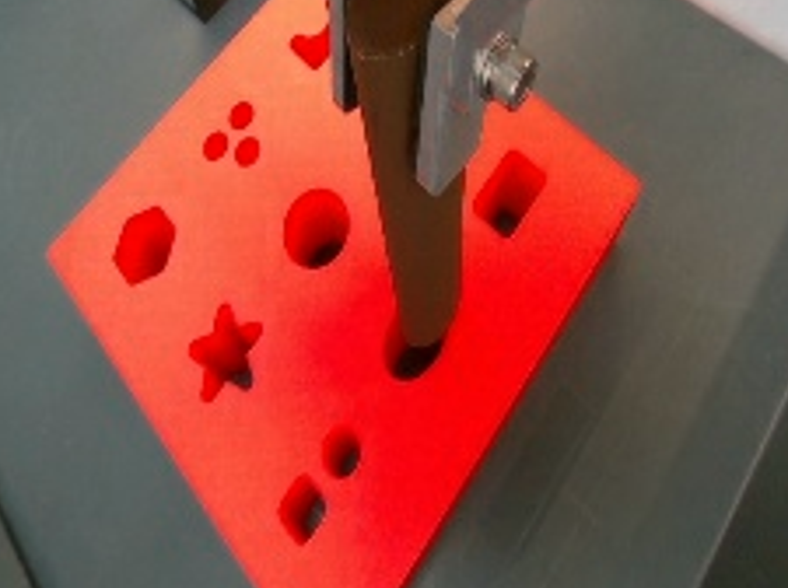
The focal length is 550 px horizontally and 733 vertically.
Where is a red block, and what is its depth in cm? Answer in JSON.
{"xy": [327, 460], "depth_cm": 25.3}
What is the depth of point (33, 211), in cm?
37.4
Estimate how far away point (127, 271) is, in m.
0.303
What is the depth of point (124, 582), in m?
0.286
